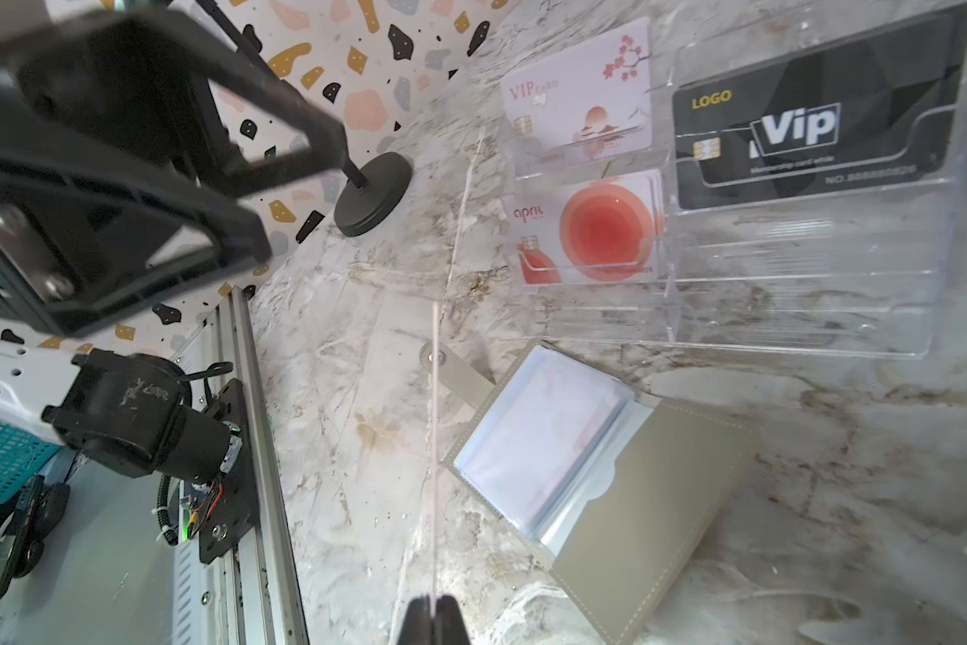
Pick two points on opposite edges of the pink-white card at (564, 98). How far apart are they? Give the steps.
True size ≈ 8.3 cm
Endpoints: (505, 110), (649, 81)
Size in pixels = √((649 − 505)² + (110 − 81)²) = 147 px
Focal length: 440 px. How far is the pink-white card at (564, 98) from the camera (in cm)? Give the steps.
Distance = focal length × true size ÷ size in pixels = 440 × 8.3 ÷ 147 = 24.8 cm
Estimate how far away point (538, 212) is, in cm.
27.1
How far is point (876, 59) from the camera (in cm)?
16.8
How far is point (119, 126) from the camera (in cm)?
15.8
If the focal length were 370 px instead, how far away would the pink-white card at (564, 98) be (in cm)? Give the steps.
Distance = focal length × true size ÷ size in pixels = 370 × 8.3 ÷ 147 = 20.9 cm
